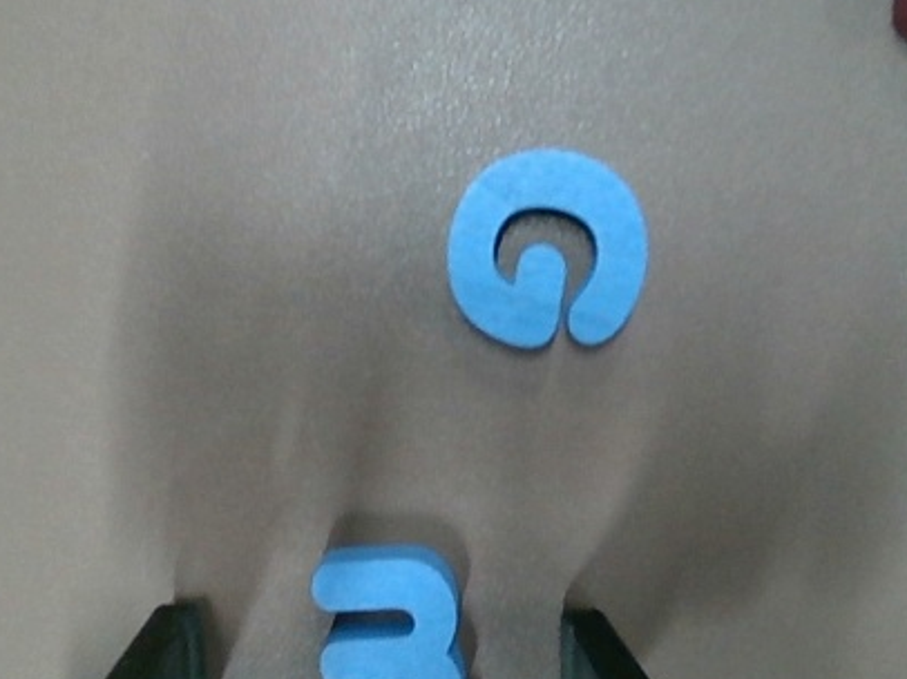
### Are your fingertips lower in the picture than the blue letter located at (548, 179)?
Yes

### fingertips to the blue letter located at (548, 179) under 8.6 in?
Yes

